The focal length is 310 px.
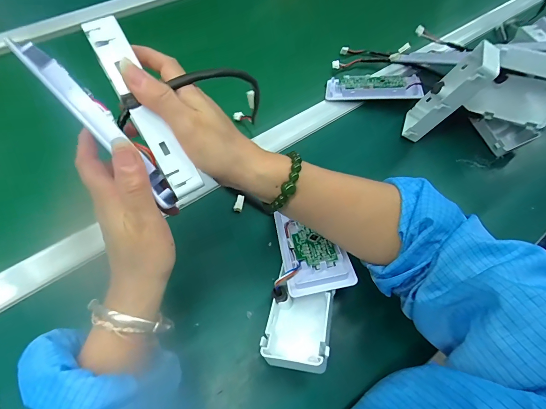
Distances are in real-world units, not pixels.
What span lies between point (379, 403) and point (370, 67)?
20.45 inches

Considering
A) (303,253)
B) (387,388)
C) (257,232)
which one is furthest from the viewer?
(257,232)

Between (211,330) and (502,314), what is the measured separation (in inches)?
9.77

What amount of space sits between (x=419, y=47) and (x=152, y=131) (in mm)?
541

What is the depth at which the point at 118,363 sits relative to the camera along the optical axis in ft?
0.676

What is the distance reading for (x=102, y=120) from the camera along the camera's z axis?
0.673 ft

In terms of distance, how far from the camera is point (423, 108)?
453 millimetres

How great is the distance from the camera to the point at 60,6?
69.9 centimetres

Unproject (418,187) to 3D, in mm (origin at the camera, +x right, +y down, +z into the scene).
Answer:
(129, -15, 272)

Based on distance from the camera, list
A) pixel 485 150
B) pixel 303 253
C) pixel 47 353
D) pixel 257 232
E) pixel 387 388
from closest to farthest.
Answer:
1. pixel 47 353
2. pixel 387 388
3. pixel 303 253
4. pixel 257 232
5. pixel 485 150

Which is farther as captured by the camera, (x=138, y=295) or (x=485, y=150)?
(x=485, y=150)

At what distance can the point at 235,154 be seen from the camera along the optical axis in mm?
224

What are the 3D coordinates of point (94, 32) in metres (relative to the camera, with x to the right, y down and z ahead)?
(-0.119, -0.115, 0.206)

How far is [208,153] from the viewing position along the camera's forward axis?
21.9 cm

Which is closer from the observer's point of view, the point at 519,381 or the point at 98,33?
the point at 519,381

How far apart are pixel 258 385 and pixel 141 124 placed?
26.4 cm

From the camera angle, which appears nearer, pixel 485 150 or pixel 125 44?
pixel 125 44

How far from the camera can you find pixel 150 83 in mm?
204

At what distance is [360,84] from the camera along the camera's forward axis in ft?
1.596

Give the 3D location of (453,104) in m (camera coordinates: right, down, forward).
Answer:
(0.227, -0.125, 0.385)

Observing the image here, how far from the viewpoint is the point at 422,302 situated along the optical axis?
9.41 inches

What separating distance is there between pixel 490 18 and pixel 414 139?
45.2 cm

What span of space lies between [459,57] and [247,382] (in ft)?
1.526
